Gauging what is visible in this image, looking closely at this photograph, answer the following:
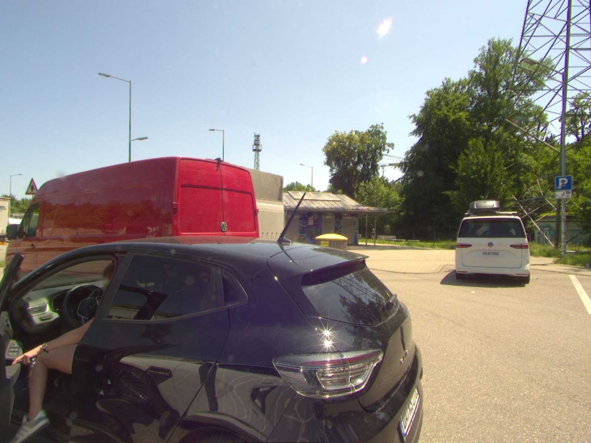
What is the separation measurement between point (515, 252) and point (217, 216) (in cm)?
837

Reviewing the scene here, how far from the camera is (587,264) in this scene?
48.4ft

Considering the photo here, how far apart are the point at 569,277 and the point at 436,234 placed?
41.0 metres

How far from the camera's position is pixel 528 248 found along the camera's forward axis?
389 inches

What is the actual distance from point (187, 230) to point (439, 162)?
5436 cm

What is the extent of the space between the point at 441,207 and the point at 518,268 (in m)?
43.4

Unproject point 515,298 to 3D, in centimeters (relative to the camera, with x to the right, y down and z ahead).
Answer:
(480, 163, 804)

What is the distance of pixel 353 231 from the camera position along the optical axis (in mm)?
30596

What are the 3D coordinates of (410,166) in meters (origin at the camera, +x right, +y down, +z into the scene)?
(16.29, -7.46, 52.13)

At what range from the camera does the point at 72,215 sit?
6391mm

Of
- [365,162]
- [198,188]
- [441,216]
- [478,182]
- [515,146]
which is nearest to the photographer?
[198,188]

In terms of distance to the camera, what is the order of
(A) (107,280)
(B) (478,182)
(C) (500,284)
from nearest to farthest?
(A) (107,280), (C) (500,284), (B) (478,182)

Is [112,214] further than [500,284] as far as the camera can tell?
No

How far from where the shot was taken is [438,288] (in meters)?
9.54

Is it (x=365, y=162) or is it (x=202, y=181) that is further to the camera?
(x=365, y=162)

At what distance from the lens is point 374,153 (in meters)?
63.9

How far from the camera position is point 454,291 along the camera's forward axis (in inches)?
354

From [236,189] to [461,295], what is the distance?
19.4 ft

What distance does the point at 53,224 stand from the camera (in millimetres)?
6832

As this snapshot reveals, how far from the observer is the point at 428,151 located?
165ft

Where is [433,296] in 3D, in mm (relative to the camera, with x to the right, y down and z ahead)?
(3160, 1657, 8374)

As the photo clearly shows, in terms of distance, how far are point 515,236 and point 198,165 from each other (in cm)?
873

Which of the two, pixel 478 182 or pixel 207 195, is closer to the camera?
pixel 207 195
